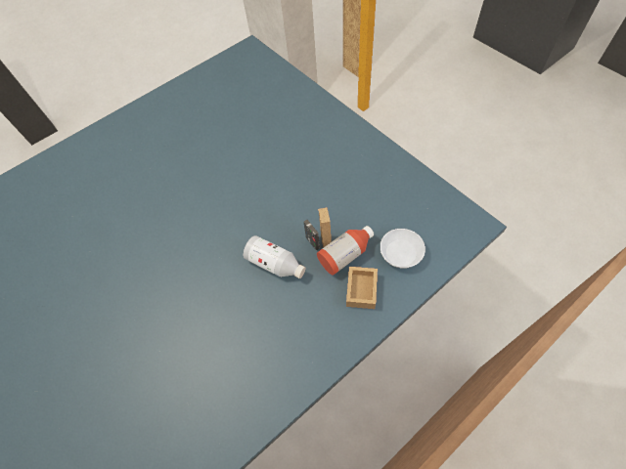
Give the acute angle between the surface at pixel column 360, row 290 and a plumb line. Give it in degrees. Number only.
90
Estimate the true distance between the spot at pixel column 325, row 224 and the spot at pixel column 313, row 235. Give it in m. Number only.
0.06
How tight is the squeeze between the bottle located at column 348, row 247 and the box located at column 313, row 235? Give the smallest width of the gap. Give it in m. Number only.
0.02
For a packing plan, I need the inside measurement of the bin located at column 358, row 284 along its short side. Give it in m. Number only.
0.05
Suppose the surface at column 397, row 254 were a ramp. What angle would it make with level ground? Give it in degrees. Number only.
0
